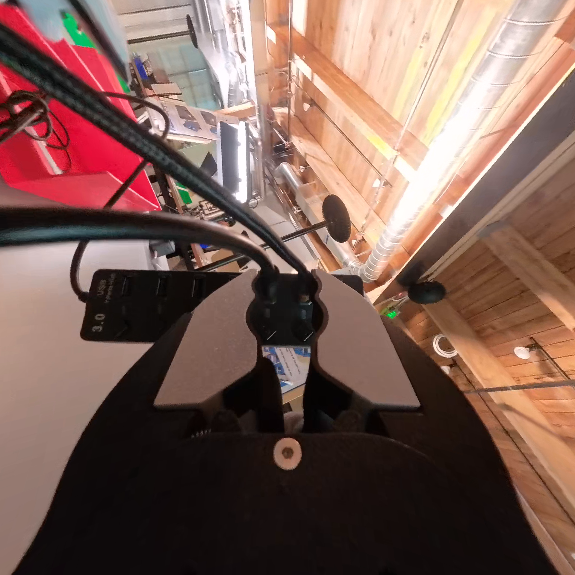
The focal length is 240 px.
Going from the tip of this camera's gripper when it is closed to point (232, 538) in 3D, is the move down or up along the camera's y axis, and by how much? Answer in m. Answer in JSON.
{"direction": "down", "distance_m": 0.049}

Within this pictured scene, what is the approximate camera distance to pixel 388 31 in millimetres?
2588

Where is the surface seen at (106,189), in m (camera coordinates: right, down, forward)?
(-0.254, -0.137, 0.338)

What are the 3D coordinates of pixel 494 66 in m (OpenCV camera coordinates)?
(1.135, -1.210, 1.320)

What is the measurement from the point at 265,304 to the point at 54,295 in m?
0.282

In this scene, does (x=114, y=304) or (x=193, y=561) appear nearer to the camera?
(x=193, y=561)

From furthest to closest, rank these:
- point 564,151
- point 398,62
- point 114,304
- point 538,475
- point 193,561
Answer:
point 538,475
point 398,62
point 564,151
point 114,304
point 193,561

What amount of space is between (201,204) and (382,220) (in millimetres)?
2877

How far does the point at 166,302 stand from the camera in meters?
0.152

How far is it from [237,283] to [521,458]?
4.773m

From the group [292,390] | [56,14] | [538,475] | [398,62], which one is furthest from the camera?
[538,475]

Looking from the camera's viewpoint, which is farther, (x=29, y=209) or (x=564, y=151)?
(x=564, y=151)

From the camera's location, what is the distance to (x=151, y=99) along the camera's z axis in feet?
3.642

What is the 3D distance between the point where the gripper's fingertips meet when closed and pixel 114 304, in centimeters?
10.9

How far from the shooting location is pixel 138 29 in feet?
13.870

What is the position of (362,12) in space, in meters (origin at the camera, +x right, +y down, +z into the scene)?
(0.868, -3.171, 2.781)

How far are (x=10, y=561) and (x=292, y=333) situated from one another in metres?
0.229

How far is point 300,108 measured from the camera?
478.6 cm

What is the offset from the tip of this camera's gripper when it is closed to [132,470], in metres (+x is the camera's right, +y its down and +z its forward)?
(-0.032, 0.046, -0.095)

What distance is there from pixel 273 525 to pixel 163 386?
0.142 ft

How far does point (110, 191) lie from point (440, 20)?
3.258 m

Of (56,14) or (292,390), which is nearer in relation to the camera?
(56,14)

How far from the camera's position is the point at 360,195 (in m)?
4.062

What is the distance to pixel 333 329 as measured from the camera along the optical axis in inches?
3.43

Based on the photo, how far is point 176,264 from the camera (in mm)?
3241

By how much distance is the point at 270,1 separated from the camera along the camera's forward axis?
3.891m

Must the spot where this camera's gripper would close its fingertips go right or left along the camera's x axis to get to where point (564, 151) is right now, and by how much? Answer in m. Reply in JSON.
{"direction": "right", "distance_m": 1.760}
